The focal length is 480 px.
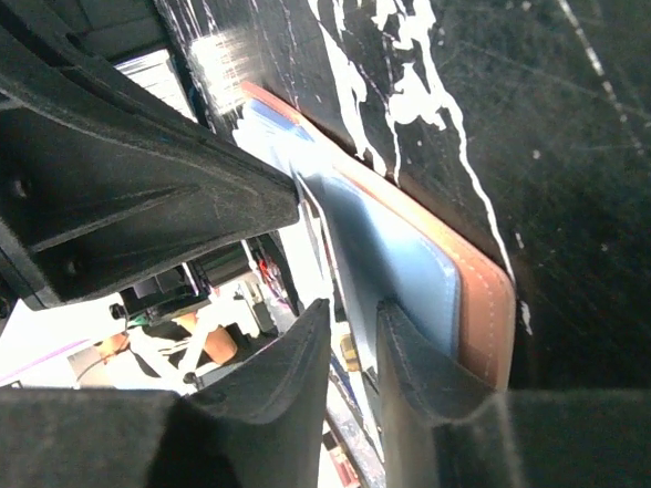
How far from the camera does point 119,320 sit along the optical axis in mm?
436

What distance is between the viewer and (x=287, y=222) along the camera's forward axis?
0.550 feet

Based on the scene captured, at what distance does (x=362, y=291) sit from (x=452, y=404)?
8.2 cm

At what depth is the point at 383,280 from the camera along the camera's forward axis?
13.2 cm

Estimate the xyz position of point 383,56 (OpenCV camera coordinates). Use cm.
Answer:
(1.1, -3.6, 9.2)

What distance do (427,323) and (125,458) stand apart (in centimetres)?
9.2

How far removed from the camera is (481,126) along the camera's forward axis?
0.072 metres

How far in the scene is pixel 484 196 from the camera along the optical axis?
0.079 m

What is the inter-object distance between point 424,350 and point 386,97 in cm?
5.2

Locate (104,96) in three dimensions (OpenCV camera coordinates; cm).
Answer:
(-6.2, -4.2, 14.0)

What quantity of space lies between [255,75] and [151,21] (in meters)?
0.304

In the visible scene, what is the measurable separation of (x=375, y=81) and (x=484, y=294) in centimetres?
4.8

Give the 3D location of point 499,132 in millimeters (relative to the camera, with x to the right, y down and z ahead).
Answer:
(26, -16, 68)

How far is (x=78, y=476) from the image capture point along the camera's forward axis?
0.031 meters

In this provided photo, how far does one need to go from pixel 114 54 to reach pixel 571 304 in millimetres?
462

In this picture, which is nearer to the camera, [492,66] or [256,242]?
[492,66]

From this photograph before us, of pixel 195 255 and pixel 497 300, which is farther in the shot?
pixel 195 255

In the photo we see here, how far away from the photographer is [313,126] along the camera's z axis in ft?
0.496

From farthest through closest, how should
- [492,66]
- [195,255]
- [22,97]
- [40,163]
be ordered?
[195,255], [40,163], [22,97], [492,66]

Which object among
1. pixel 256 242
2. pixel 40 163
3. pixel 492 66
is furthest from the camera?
pixel 256 242

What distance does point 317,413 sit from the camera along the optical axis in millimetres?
120

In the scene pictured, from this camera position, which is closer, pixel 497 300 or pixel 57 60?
pixel 497 300

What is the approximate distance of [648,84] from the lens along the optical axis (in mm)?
44
